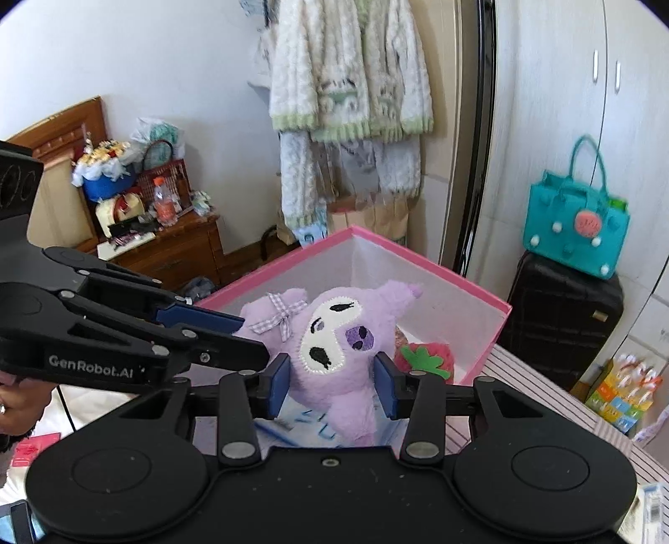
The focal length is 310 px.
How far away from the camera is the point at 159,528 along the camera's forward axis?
32mm

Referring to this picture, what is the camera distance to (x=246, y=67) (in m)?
1.118

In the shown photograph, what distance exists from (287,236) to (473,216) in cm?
89.2

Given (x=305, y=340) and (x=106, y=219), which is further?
(x=106, y=219)

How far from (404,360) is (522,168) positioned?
849mm

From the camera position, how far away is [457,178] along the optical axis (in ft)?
3.676

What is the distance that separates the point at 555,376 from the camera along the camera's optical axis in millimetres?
784

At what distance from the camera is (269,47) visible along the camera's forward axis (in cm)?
100.0

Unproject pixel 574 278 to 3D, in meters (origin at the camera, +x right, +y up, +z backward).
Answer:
(0.678, 0.034, -0.668)

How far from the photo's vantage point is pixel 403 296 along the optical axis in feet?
0.575

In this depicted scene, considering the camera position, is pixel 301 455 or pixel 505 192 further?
pixel 505 192

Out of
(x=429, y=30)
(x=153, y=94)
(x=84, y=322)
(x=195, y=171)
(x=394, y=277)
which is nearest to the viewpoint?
(x=84, y=322)

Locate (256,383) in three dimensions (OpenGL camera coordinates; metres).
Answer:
(-0.025, -0.032, -0.103)

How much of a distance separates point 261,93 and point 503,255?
4.139 feet

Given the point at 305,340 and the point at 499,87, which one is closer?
the point at 305,340

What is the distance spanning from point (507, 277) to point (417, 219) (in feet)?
1.579

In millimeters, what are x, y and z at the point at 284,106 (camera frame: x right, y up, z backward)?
(-123, 510, -752)

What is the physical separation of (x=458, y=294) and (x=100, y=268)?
0.300 metres

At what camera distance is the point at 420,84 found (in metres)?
0.856

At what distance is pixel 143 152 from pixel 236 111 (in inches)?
19.31

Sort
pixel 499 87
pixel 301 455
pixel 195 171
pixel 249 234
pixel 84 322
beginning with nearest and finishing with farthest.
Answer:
pixel 301 455
pixel 84 322
pixel 499 87
pixel 195 171
pixel 249 234

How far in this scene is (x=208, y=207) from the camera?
3.396 feet

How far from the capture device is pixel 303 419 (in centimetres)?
27.7
